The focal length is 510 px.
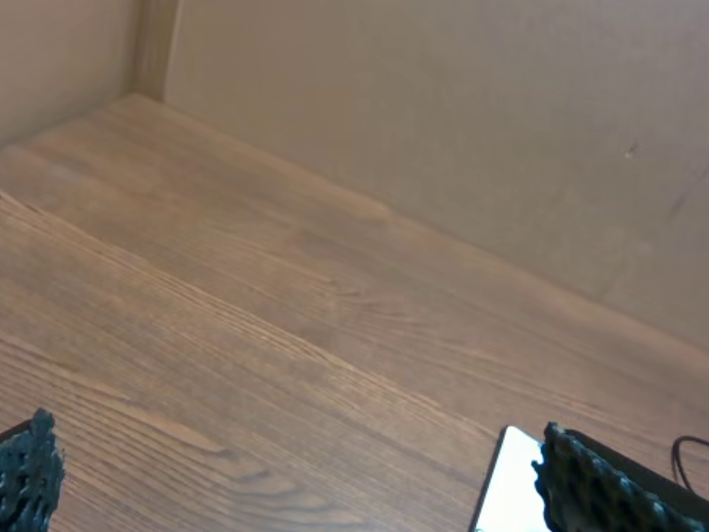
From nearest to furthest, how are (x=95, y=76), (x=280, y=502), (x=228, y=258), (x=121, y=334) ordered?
(x=280, y=502) < (x=121, y=334) < (x=228, y=258) < (x=95, y=76)

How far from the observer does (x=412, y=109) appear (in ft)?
2.590

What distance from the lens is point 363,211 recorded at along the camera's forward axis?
827 mm

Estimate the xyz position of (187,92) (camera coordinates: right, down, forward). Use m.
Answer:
(-0.287, -0.299, 0.856)

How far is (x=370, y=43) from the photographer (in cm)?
75.7

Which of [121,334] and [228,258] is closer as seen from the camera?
[121,334]

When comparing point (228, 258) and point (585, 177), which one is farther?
point (585, 177)

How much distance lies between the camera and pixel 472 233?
2.838ft

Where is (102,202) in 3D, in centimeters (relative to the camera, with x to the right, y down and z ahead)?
(-31.7, -8.0, 61.5)

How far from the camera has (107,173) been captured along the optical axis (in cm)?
66.5

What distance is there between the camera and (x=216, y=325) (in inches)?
20.94

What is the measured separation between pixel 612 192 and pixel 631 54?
0.190m

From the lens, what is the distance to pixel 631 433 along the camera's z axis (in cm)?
64.3

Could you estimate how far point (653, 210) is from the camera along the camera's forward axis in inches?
30.90

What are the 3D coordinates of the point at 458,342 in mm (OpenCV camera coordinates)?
(128, 96, 656)

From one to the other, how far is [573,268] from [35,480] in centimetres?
87.3

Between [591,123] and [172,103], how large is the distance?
0.669 meters

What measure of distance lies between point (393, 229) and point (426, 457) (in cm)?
40.0

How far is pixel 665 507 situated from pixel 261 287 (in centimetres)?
55.6

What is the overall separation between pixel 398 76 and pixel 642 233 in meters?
0.434

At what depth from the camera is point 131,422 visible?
0.414m

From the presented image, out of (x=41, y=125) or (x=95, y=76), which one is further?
(x=95, y=76)

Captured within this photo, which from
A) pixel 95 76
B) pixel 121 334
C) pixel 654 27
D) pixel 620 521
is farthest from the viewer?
pixel 95 76
